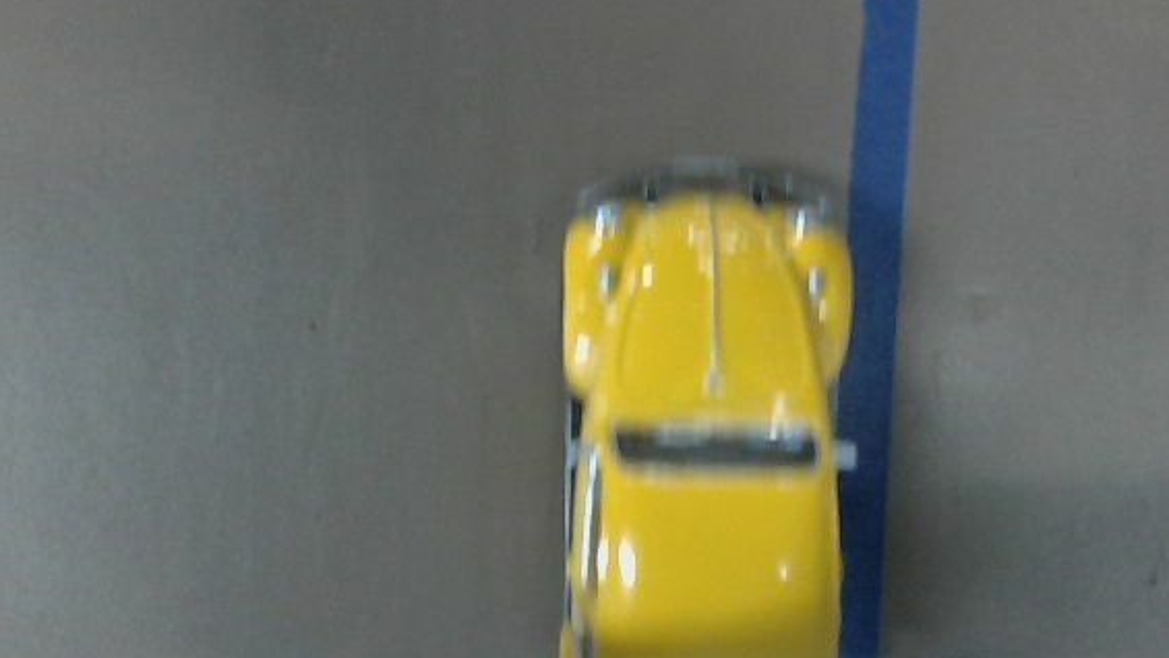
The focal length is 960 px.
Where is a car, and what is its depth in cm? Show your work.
Location: (706, 267)
Opposite edges: (567, 509), (836, 512)
Apparent size = √((836 − 567)² + (512 − 509)²) = 269 px
True size ≈ 4.1 cm
Distance = focal length × true size ÷ apparent size = 960 × 4.1 ÷ 269 = 14.6 cm
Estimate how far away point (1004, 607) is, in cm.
18.3
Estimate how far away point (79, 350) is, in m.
0.172
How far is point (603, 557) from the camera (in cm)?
14.3
